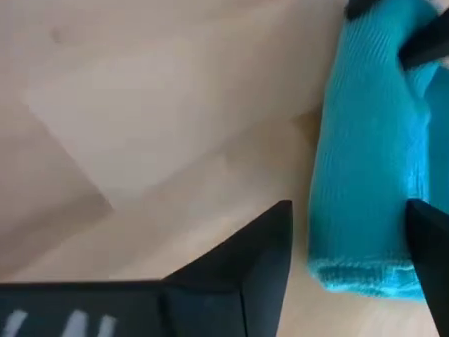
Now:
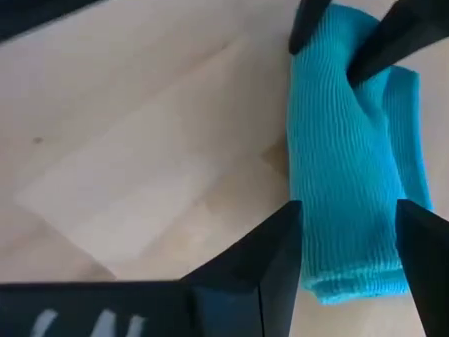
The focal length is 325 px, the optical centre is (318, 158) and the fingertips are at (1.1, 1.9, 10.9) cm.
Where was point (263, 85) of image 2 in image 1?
[307, 48]
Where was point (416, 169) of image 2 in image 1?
[448, 175]
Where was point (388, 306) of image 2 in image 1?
[389, 308]
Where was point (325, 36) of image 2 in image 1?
[385, 12]
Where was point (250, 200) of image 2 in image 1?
[272, 162]
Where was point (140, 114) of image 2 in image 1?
[172, 43]
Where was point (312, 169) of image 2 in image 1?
[344, 146]
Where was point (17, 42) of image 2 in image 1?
out of view
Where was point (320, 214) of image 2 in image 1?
[344, 194]
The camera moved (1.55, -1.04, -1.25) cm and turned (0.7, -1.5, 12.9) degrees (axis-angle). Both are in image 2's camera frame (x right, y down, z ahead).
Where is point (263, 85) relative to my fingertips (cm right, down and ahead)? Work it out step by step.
In image 1: (307, 48)
Lens distortion: small
Without the rotation = (307, 48) rotated by (-0.7, 1.5, -12.9) degrees = (292, 57)
Disparity in x = 292 - 263 = 29 px
Pixels from centre = 292 - 318 = -26 px
Depth = (focal length * move right - pixels from centre * move ahead) / disparity = (325 * 1.55 - (-26) * (-1.25)) / 29 = (503.75 - 32.5) / 29 = 471.25 / 29 = 16.2 cm
Right of the camera = (x - centre x) * depth / focal length = (263 - 318) * 16.2 / 325 = -2.7 cm
Down from the camera = (y - centre y) * depth / focal length = (85 - 158) * 16.2 / 325 = -3.6 cm
Offset = (right, down, depth) - fingertips = (-2.7, -3.6, 16.2) - (1.1, 1.9, 10.9) = (-3.8, -5.5, 5.3) cm
Is that point where the fingertips would close? no
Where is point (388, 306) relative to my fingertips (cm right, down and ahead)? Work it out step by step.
In image 1: (389, 308)
Lens distortion: small
Without the rotation = (389, 308) rotated by (-0.7, 1.5, -12.9) degrees = (431, 293)
Disparity in x = 431 - 388 = 43 px
Pixels from centre = 431 - 318 = 113 px
Depth = (focal length * move right - pixels from centre * move ahead) / disparity = (325 * 1.55 - 113 * (-1.25)) / 43 = (503.75 - (-141.25)) / 43 = 645 / 43 = 15.0 cm
Right of the camera = (x - centre x) * depth / focal length = (388 - 318) * 15.0 / 325 = 3.2 cm
Down from the camera = (y - centre y) * depth / focal length = (306 - 158) * 15.0 / 325 = 6.8 cm
Offset = (right, down, depth) - fingertips = (3.2, 6.8, 15.0) - (1.1, 1.9, 10.9) = (2.1, 4.9, 4.1) cm
Is that point where the fingertips would close? no
